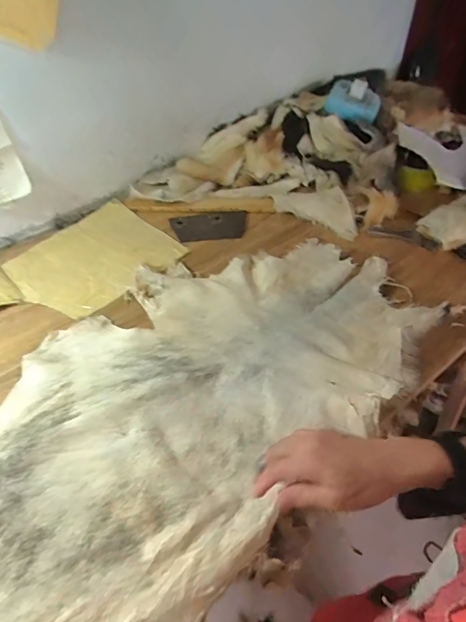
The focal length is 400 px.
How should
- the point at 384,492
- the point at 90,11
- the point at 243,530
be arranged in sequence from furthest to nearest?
the point at 90,11
the point at 243,530
the point at 384,492

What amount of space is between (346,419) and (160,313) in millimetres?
346

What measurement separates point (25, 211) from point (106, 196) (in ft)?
0.60

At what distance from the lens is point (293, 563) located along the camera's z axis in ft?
4.01

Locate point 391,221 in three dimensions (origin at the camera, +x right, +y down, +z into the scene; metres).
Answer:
(0.332, -0.186, 0.830)

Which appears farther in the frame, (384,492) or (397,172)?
(397,172)

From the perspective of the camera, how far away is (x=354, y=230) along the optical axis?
83.6 cm

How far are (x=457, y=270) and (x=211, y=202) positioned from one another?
1.733ft

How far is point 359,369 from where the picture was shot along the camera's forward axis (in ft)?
1.90

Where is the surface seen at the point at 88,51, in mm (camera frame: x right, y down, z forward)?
(-268, -481, 735)

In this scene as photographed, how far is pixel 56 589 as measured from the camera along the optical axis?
0.41 metres

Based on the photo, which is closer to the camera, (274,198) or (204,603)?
(204,603)

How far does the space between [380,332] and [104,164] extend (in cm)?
70.5

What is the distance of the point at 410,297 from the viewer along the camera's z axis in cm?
68.3

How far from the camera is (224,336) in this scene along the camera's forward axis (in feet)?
2.10

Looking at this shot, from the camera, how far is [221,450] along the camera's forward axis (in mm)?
517

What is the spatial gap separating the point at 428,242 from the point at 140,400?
2.068ft

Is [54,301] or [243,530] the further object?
[54,301]

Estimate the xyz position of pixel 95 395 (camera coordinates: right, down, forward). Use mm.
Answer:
(-200, 123, 576)

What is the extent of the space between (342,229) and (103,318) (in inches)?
20.37

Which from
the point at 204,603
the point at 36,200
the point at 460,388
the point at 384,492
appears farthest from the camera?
the point at 460,388

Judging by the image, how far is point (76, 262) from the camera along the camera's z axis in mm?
816

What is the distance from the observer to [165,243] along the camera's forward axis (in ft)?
2.76
